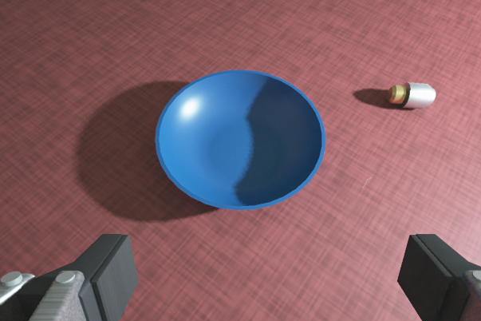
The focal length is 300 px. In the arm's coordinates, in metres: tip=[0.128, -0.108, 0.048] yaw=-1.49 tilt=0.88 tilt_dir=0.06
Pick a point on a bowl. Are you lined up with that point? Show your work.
Bowl: pixel (240, 140)
Going straight down, the gripper lands at: (256, 293)
Gap right in the picture ~ -0.015 m
Gap up in the picture ~ 0.131 m
Picture right, in the arm's axes = (cos(yaw), sin(yaw)) = (cos(-1.49), sin(-1.49)) = (0.081, -0.997)
Picture up, in the arm's axes = (-sin(yaw), cos(yaw)) = (0.997, 0.081)
Move = gap right * picture right + gap up * picture up = -0.015 * (0.081, -0.997) + 0.131 * (0.997, 0.081) = (0.129, 0.026) m
Target = tip + move = (0.128, -0.108) + (0.129, 0.026) = (0.257, -0.082) m
Distance to move = sqrt(0.129**2 + 0.026**2) = 0.132 m
Lined up (within 0.02 m)? 0.132 >= 0.02, so no
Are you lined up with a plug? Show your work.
Plug: pixel (412, 95)
Going straight down, the gripper lands at: (256, 293)
Gap right in the picture ~ 0.144 m
Gap up in the picture ~ 0.173 m
Picture right, in the arm's axes = (cos(yaw), sin(yaw)) = (cos(-1.49), sin(-1.49)) = (0.081, -0.997)
Picture up, in the arm's axes = (-sin(yaw), cos(yaw)) = (0.997, 0.081)
Move = gap right * picture right + gap up * picture up = 0.144 * (0.081, -0.997) + 0.173 * (0.997, 0.081) = (0.184, -0.130) m
Target = tip + move = (0.128, -0.108) + (0.184, -0.130) = (0.312, -0.238) m
Distance to move = sqrt(0.184**2 + (-0.130)**2) = 0.225 m
Lined up (within 0.02 m)? 0.225 >= 0.02, so no
